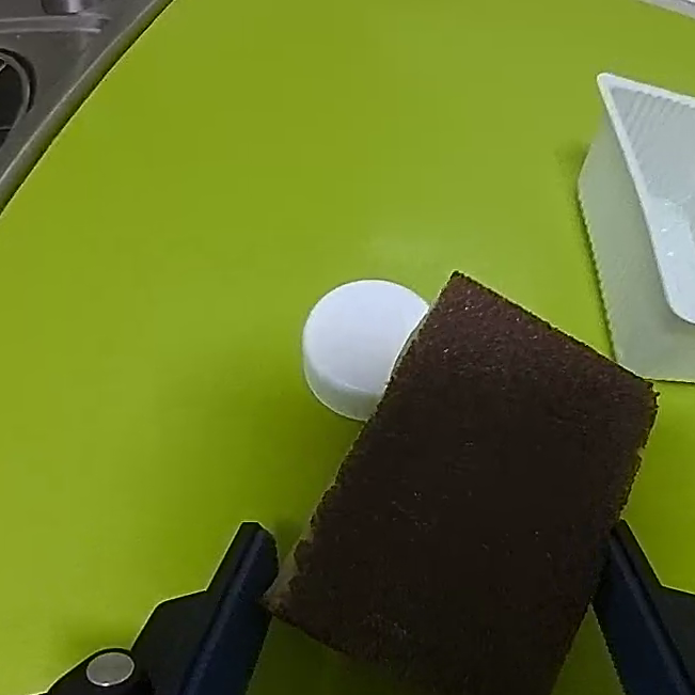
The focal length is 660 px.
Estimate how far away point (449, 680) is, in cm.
9.3
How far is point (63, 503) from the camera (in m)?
0.13
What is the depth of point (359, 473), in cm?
10.3
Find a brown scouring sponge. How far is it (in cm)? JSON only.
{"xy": [447, 557], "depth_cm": 10.1}
